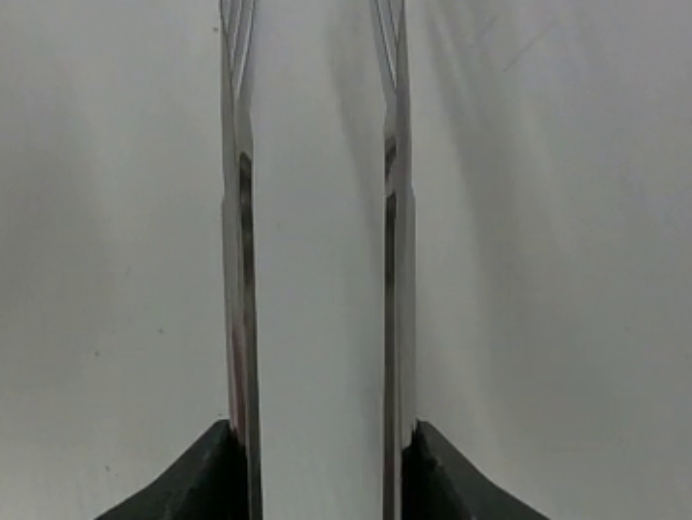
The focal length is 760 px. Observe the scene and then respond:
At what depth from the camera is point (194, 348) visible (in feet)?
0.73

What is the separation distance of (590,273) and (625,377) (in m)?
0.03

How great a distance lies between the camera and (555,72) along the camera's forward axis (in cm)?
23.9

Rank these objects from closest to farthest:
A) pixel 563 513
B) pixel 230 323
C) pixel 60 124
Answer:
pixel 563 513, pixel 230 323, pixel 60 124

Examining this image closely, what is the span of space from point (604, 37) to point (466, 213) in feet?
0.23

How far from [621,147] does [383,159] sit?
7.1cm

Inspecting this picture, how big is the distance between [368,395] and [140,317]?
0.07 metres

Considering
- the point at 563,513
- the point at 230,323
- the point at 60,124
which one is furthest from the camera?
the point at 60,124

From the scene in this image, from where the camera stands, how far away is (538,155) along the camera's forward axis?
0.23 metres

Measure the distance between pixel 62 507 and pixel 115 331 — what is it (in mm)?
54

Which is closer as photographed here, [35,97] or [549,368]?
[549,368]

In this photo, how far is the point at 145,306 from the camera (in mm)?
227

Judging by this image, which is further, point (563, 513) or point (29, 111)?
point (29, 111)

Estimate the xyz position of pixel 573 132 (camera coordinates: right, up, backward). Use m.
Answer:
(0.068, 0.038, -0.233)

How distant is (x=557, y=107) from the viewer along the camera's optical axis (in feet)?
0.77

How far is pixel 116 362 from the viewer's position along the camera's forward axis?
0.22 m

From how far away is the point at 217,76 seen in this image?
247mm

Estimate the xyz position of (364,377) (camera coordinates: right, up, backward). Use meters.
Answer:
(0.005, -0.034, -0.216)

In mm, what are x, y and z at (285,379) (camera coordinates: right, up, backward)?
(-18, -35, -217)

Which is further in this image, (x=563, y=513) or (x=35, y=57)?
(x=35, y=57)

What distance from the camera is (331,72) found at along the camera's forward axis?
24.4cm

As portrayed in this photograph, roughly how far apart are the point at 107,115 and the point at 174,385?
0.299ft

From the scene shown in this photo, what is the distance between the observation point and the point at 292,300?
224 millimetres
